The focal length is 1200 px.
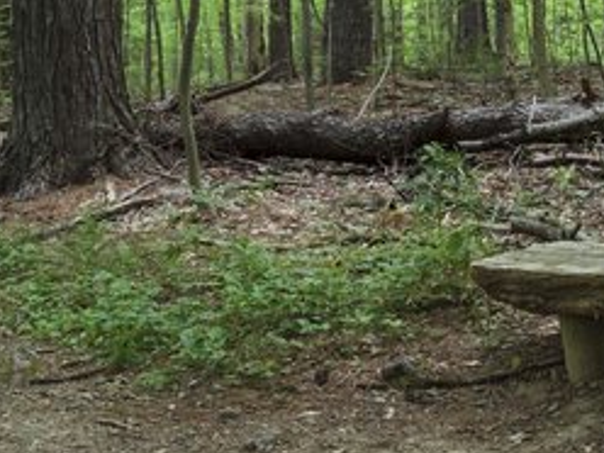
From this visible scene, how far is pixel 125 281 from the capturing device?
6.75 meters

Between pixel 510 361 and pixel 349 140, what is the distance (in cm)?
421

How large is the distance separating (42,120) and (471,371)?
4886 millimetres

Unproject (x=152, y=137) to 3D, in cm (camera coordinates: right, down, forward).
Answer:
(-123, -73, 978)

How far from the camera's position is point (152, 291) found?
6.66m

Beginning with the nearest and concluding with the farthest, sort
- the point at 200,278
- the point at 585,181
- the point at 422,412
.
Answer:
1. the point at 422,412
2. the point at 200,278
3. the point at 585,181

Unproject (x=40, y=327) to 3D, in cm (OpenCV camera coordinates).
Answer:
(-146, 56, 666)

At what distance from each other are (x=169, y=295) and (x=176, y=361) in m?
0.90

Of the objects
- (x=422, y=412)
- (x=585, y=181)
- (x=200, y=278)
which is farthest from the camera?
(x=585, y=181)

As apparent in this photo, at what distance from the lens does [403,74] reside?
1563cm

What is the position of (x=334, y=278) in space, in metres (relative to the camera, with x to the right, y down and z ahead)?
(0.16, 0.26, 6.34)

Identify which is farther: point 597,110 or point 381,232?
point 597,110

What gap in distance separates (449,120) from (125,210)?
8.53ft

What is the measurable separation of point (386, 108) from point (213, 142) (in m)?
2.78

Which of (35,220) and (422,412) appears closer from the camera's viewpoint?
(422,412)

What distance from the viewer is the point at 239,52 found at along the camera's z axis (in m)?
29.8

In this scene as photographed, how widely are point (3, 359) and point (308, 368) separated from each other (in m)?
1.70

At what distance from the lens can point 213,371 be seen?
19.1 ft

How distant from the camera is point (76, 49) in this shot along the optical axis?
9126 millimetres

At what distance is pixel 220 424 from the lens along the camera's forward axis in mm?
5309

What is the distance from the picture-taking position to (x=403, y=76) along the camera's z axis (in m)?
15.3

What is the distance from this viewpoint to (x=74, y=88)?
920 cm

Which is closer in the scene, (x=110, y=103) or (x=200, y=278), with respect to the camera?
(x=200, y=278)
